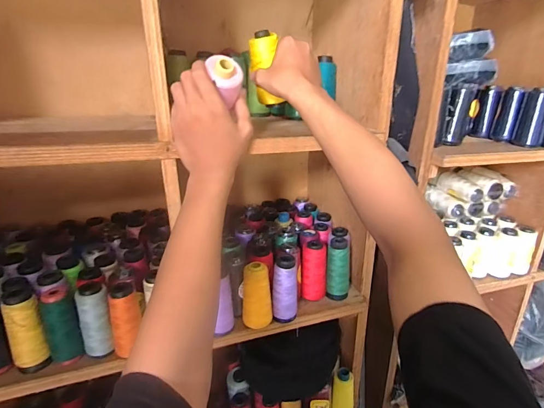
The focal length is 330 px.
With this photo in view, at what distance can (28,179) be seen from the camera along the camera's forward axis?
2.230ft

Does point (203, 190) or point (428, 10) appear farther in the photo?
point (428, 10)

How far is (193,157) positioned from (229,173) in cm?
4.8

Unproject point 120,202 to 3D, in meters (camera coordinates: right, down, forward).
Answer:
(-0.353, -0.003, 0.805)

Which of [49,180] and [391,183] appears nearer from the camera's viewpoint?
[391,183]

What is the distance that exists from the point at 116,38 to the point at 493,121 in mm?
810

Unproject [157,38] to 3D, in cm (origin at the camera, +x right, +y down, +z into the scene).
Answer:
(-13.0, -19.0, 39.1)

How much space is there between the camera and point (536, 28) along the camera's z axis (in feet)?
2.24

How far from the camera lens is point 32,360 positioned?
0.49 m

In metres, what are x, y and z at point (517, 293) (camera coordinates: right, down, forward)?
(0.609, 0.222, 0.775)

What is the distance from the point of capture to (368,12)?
1.752ft

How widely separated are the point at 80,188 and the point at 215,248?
1.743 ft

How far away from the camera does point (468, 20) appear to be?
2.689ft

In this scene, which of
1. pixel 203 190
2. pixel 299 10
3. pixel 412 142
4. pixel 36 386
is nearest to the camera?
pixel 203 190

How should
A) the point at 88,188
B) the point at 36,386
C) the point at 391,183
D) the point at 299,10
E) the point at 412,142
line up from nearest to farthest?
the point at 391,183 → the point at 36,386 → the point at 412,142 → the point at 299,10 → the point at 88,188

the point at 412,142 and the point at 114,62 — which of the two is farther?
the point at 114,62

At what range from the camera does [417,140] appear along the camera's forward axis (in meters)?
0.58

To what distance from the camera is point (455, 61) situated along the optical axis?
59.8 cm

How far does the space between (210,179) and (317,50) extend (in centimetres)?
46.9

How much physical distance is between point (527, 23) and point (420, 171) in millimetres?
469

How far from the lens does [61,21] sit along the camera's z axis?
25.12 inches

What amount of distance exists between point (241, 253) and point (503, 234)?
0.57m

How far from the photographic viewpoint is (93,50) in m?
0.68
